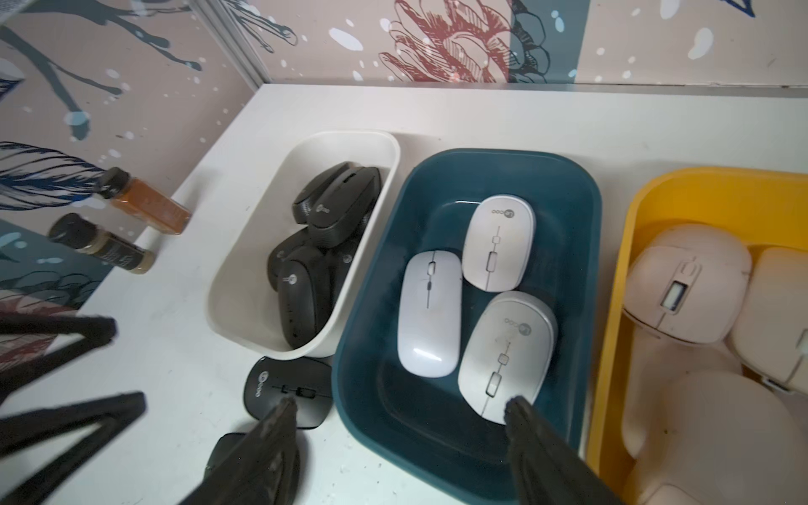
Say whether the white mouse located at <433, 276> is left of the gripper.
No.
Say whether the black mouse located at <304, 274> is left of the gripper.
Yes.
Say whether the glossy yellow plastic tub located at <694, 198> is left of the gripper.
No.
What's the sideways correction so the jaws line up with the teal bin located at <408, 414>, in cm?
Right 0.5 cm.
